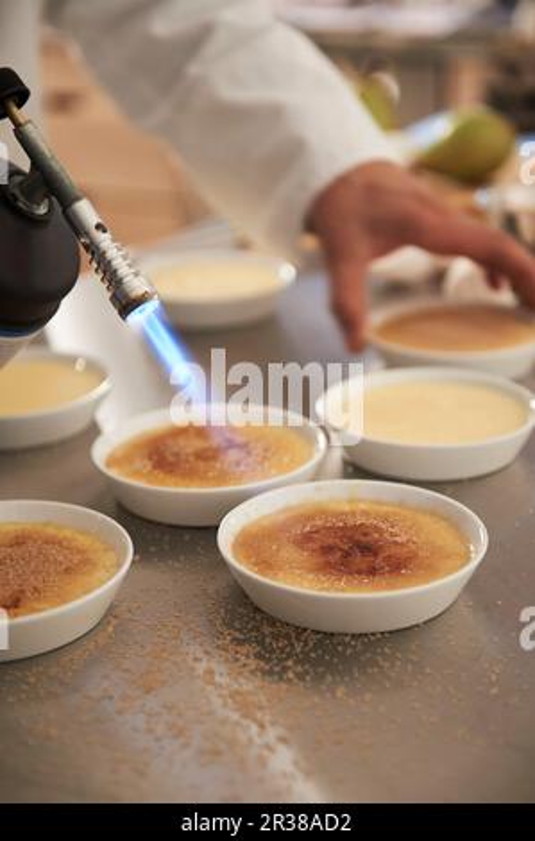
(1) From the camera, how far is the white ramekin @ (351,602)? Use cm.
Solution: 82.9
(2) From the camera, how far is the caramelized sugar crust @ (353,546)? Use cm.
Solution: 89.0
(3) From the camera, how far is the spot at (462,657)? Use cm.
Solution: 83.0
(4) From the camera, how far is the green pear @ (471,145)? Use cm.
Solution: 149.5
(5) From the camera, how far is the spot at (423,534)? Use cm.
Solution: 90.6
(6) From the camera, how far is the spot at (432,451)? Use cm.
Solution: 99.4
